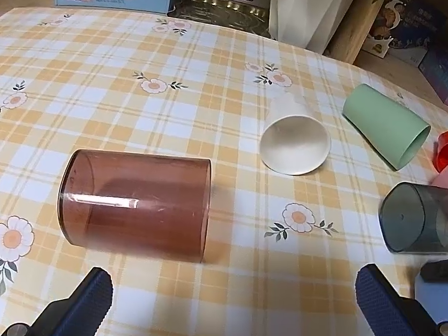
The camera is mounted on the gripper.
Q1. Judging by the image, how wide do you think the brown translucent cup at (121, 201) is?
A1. 0.064 metres

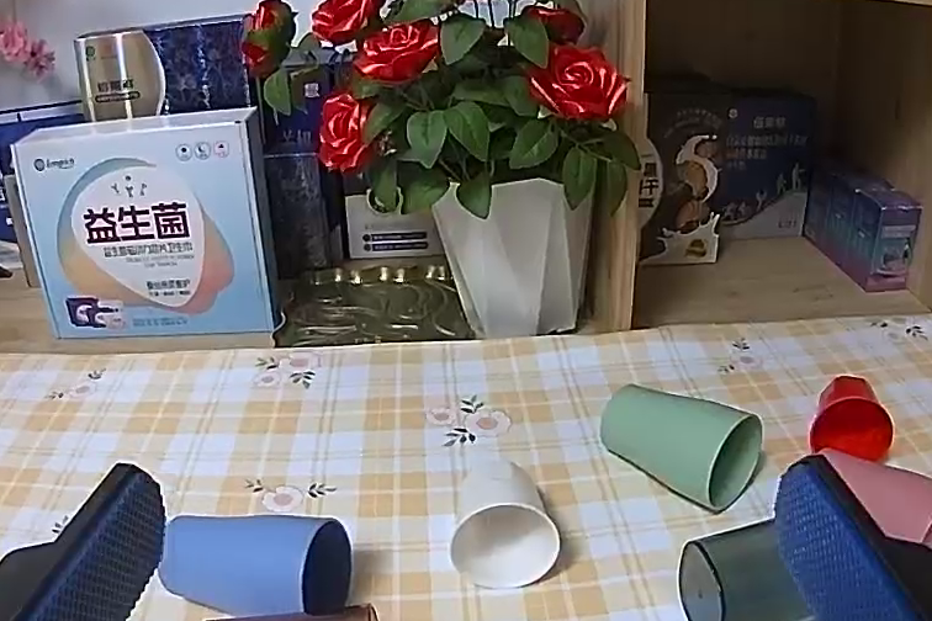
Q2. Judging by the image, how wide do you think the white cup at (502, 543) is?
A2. 0.056 metres

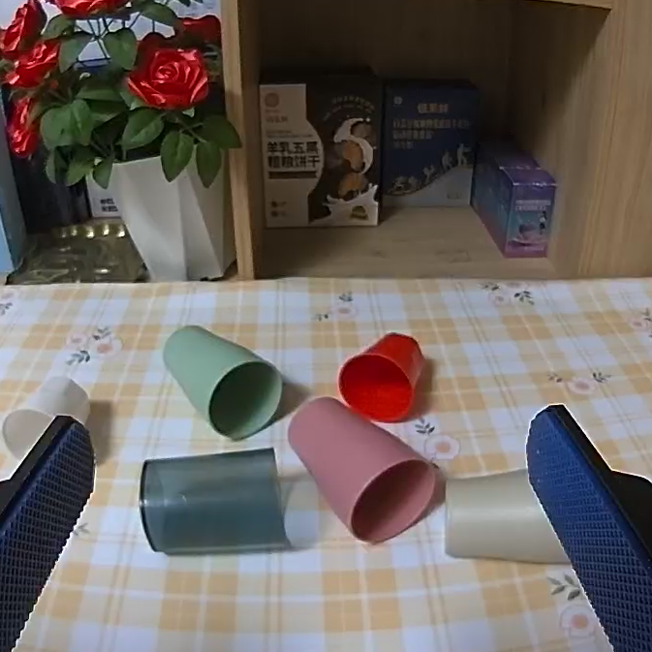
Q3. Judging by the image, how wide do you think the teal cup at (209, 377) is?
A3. 0.064 metres

